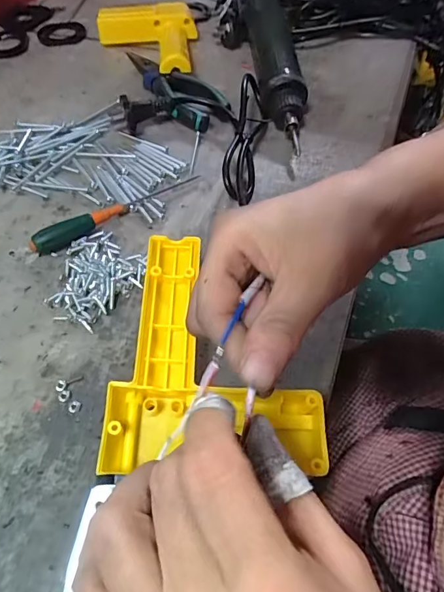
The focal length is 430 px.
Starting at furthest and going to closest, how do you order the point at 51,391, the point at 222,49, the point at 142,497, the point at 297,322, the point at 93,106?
the point at 222,49 > the point at 93,106 > the point at 51,391 > the point at 297,322 > the point at 142,497

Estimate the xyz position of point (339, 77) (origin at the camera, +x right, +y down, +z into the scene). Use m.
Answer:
(0.129, -0.243, 0.482)

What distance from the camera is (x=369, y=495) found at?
31.8 centimetres

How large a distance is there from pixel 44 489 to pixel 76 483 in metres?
0.017

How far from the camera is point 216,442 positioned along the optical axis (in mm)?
127

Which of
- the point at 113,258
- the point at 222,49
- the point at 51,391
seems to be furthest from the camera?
the point at 222,49

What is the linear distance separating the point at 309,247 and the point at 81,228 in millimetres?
200

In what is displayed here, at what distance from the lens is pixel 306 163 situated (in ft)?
1.266

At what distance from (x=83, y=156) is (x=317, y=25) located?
13.52 inches

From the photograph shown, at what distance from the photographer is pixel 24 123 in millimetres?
397

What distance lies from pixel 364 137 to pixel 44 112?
31.5cm

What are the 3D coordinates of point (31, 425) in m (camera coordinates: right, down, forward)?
(-0.113, 0.077, 0.246)

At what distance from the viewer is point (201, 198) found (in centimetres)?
35.8

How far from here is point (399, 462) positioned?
1.080 feet

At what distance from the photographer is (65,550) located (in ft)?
0.698

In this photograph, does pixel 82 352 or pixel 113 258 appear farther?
pixel 113 258

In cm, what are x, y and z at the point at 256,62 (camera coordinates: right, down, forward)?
(3.3, -22.7, 41.3)

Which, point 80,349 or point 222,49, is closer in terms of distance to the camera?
point 80,349

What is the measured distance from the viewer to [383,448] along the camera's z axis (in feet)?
1.158

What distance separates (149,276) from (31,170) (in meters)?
0.188

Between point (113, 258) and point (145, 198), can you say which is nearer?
point (113, 258)

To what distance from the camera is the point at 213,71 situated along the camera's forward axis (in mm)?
466

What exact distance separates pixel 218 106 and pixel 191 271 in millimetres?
216
